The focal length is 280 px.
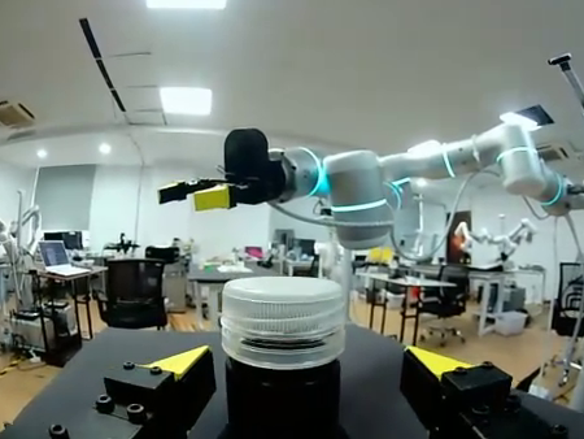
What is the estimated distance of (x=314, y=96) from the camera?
2.285m

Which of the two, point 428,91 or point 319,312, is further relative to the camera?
point 428,91

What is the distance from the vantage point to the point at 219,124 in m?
2.727

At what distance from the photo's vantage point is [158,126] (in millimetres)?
2590

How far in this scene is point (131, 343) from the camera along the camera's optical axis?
1.467 ft

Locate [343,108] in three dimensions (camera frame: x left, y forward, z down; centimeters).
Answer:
(-47.8, 245.6, -107.0)

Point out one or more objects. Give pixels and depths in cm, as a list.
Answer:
- cap (282,321): 7.5 cm
- matt black label (283,424): 7.0 cm

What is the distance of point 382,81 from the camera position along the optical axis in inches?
77.70

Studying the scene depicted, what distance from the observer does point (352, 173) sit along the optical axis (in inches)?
17.54

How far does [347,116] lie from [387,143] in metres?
0.830

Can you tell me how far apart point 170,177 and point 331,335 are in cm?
391.9

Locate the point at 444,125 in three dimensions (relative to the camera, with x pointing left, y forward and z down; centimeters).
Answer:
(-162.2, 252.9, -105.7)

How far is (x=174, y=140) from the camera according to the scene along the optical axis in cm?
287.3

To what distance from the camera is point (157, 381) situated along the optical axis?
0.223ft

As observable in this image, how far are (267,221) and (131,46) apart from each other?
3066 millimetres

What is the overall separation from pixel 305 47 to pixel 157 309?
1999 mm

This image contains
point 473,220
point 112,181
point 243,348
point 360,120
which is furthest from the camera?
point 473,220

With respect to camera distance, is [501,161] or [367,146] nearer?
[501,161]
